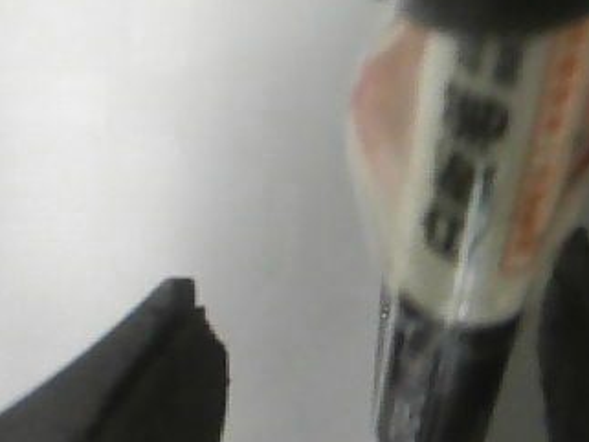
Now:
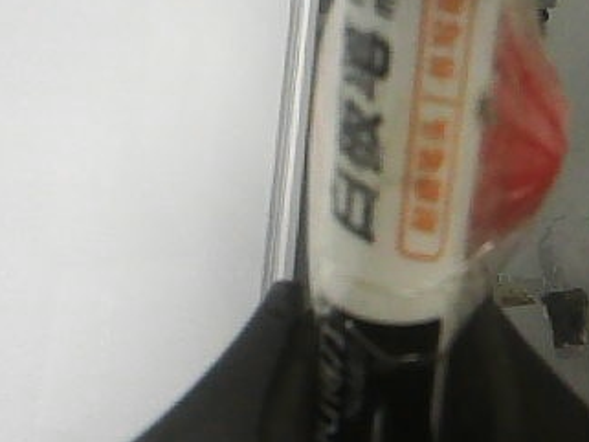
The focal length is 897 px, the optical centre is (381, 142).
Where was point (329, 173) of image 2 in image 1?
moved
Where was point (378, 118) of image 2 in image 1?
moved
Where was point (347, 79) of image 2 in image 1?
moved
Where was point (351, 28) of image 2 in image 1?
moved
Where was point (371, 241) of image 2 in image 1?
moved
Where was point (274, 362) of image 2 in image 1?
on the gripper
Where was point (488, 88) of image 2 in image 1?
moved
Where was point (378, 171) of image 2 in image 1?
moved
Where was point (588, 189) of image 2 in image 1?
out of view
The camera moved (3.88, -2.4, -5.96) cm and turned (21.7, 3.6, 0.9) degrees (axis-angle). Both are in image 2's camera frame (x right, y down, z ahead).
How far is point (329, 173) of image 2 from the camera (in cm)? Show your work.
Same point in image 1: it moved, so can't triangulate
Depth by eye: about 9.0 cm
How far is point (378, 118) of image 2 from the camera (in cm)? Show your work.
Same point in image 1: it moved, so can't triangulate
Depth by eye: about 8.4 cm
